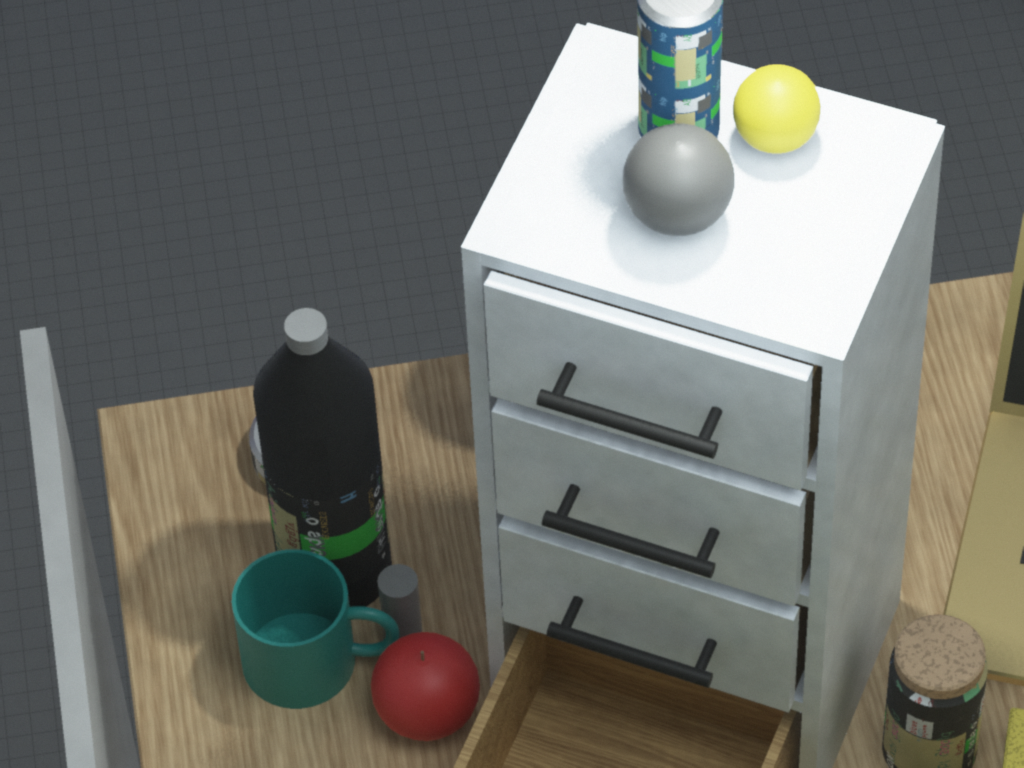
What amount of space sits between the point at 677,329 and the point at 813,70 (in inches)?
78.36

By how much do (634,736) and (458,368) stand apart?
38.1 centimetres

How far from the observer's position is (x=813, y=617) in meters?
2.581

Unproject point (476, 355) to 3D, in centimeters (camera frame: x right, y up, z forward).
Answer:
(-2.3, 1.9, 249.1)

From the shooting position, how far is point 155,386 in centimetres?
408.8

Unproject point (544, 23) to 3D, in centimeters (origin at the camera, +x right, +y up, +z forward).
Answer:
(3.8, 41.7, 438.1)

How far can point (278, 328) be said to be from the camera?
4130 mm

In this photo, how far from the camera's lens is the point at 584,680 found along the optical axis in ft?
9.335

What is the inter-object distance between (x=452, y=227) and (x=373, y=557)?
1.369 m

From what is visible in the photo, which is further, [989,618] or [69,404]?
[69,404]

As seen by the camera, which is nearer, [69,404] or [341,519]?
[341,519]

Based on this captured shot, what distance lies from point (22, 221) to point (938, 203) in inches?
40.16

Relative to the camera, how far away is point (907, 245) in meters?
2.446

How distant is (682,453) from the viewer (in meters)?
2.466

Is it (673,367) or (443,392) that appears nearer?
(673,367)

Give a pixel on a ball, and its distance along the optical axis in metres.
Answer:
(678, 179), 2.348 metres

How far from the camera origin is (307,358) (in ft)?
8.828

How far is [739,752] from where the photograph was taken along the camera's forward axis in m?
2.807

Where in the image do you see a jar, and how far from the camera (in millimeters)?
(935, 695), 2696 millimeters
